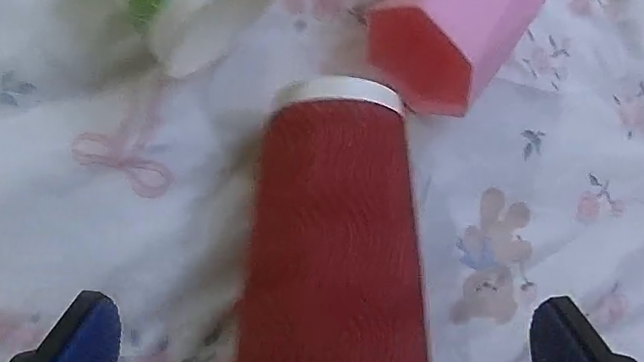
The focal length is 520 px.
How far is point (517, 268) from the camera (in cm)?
27.9
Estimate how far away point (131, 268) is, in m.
0.213
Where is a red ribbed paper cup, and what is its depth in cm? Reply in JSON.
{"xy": [331, 338], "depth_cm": 17.3}
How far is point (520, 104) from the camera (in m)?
0.296
